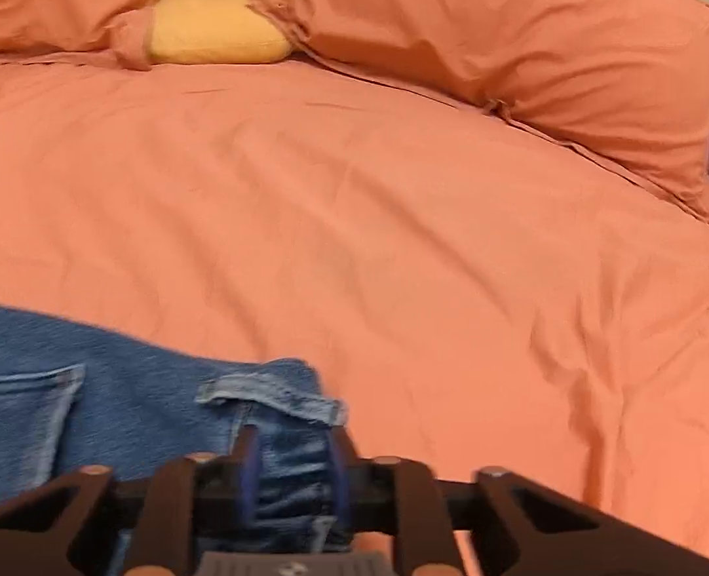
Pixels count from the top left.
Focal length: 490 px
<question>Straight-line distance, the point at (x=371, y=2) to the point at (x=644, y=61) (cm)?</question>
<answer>34.9 cm.</answer>
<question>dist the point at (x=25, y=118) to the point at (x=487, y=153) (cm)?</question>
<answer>51.1 cm.</answer>
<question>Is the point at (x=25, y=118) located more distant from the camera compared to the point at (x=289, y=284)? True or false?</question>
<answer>True.</answer>
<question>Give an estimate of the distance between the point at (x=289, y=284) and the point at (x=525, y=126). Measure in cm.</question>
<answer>40.7 cm.</answer>
